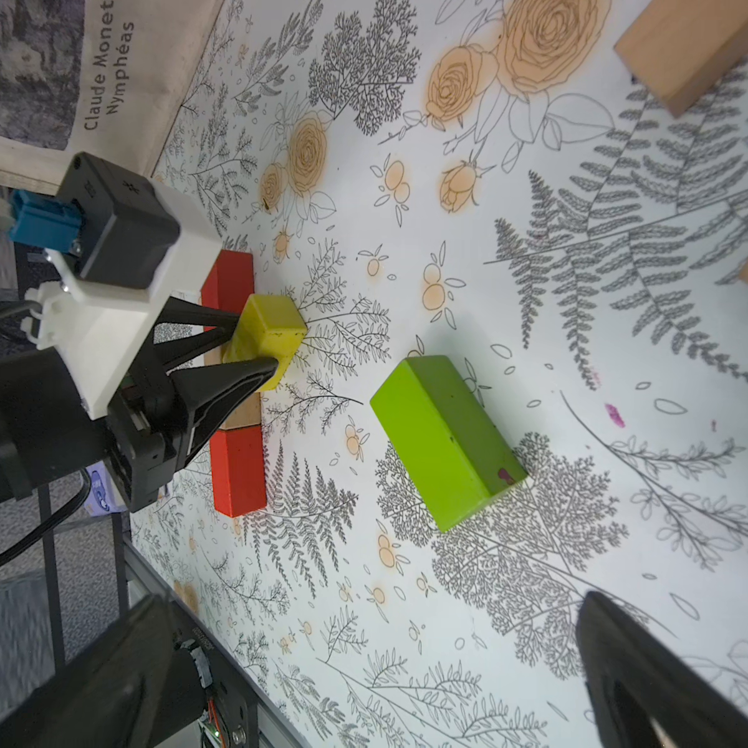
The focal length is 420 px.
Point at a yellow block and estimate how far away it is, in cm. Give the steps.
Pixel: (272, 331)
Edge pixels: (238, 324), (295, 355)
Apparent size = √((295 - 238)² + (355 - 324)²) = 65 px
True size ≈ 4.0 cm
Depth = focal length · true size / apparent size = 420 · 4.0 / 65 = 25.8 cm
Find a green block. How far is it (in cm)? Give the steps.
Pixel: (450, 447)
Edge pixels: (397, 366), (486, 505)
Apparent size = √((486 - 397)² + (505 - 366)²) = 165 px
True size ≈ 6.1 cm
Depth = focal length · true size / apparent size = 420 · 6.1 / 165 = 15.5 cm
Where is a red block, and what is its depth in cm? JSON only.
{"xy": [229, 278], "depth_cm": 29.6}
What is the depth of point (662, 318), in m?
0.13
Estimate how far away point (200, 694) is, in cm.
40.1
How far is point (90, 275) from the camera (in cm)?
14.2
